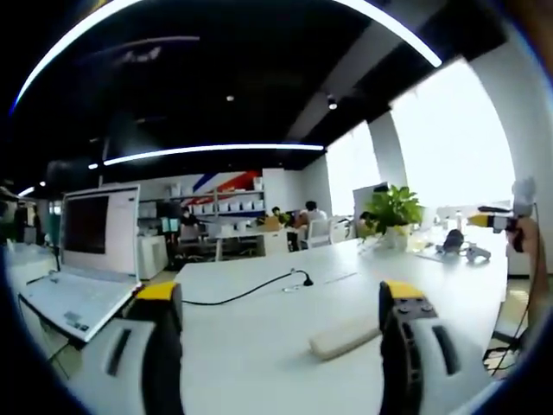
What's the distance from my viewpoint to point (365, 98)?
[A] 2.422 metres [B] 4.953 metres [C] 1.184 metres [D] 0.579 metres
A
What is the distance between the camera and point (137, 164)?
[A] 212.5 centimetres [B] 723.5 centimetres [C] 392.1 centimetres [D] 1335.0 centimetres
C
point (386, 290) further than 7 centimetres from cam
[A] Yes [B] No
A
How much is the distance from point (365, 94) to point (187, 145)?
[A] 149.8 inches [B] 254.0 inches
A
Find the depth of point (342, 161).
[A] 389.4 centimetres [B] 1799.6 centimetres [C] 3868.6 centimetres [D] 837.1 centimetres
A
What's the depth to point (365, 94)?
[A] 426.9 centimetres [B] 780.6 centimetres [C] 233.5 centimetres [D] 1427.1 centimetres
C
